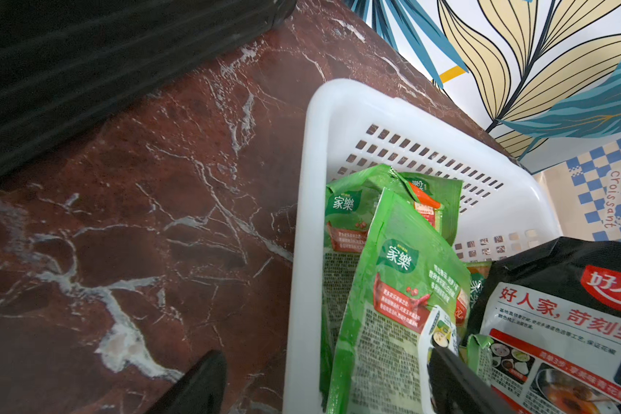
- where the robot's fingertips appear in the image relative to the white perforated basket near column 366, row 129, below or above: below
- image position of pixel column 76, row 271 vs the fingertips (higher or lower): higher
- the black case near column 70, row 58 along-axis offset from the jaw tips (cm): 7.7
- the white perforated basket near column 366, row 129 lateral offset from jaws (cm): right 2.7
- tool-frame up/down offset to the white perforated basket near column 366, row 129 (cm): up 6.3
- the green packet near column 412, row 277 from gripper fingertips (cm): 8.4
